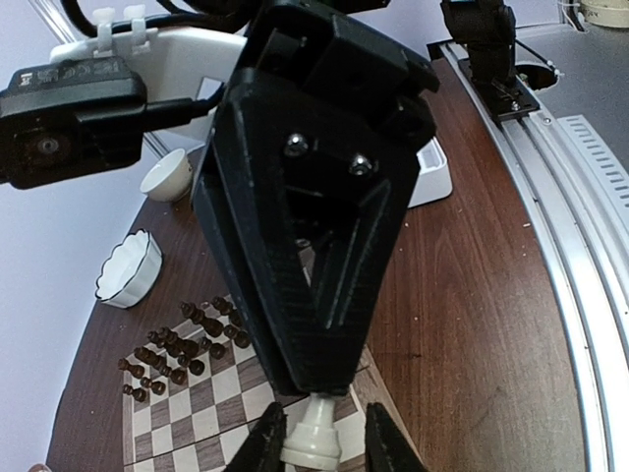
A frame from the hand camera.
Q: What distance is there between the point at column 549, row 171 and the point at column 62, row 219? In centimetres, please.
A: I get 80.0 cm.
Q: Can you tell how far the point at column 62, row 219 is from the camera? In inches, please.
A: It's roughly 20.6 in from the lens.
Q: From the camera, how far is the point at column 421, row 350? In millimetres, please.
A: 245 mm or so.
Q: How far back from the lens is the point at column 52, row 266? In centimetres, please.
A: The camera is 48.7 cm from the point at column 52, row 266.
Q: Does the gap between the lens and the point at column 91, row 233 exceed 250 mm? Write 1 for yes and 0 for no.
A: 1
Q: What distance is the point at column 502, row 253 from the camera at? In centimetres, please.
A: 26.2 cm.
